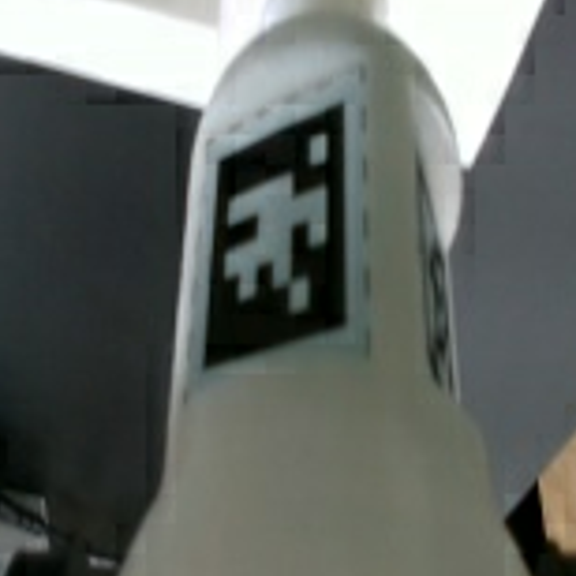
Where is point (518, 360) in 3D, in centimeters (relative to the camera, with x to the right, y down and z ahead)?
(12.3, 2.2, 32.2)

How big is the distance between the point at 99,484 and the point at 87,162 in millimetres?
219

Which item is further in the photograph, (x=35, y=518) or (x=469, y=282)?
(x=35, y=518)

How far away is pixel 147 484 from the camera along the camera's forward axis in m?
0.438

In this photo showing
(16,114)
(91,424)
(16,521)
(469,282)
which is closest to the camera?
(16,114)

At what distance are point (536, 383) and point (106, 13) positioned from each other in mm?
256

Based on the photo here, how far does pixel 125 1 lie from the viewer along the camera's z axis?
18.7 cm

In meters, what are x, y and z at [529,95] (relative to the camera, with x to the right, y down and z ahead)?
(0.092, -0.041, 0.229)

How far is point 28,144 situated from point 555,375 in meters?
0.277

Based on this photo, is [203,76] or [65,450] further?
[65,450]

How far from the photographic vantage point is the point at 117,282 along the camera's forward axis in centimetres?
30.7

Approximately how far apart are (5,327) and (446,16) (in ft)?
0.890

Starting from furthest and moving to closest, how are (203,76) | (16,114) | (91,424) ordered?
1. (91,424)
2. (16,114)
3. (203,76)

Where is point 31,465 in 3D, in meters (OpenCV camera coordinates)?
(-0.186, 0.073, 0.427)

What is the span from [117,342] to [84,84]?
121 millimetres

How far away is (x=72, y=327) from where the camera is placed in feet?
1.095

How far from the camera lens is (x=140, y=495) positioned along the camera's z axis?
448 mm

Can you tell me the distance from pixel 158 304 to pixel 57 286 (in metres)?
0.054

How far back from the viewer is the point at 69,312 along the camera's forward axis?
0.326 metres

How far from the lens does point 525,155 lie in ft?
0.802

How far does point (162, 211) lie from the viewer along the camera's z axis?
276 mm

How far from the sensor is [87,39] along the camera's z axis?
19.3cm

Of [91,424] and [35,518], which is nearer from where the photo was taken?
[91,424]
